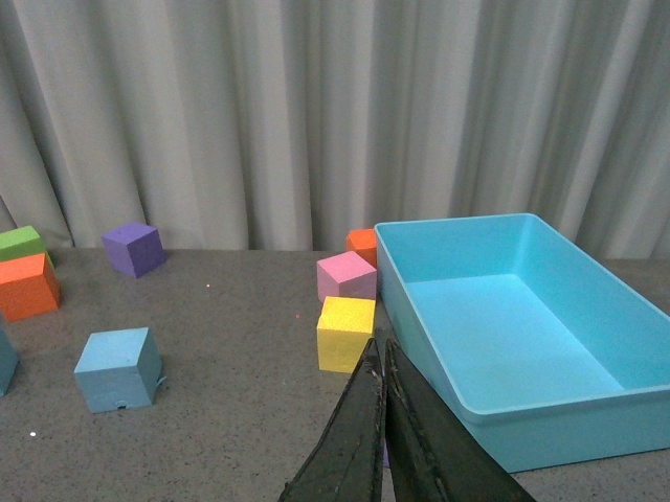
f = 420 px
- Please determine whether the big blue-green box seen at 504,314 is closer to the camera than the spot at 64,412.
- nope
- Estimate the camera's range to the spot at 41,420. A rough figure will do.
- 42 cm
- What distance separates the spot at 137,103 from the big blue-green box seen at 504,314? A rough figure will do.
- 62 cm
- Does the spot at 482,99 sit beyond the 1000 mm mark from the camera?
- nope
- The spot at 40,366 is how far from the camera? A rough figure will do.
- 49 cm
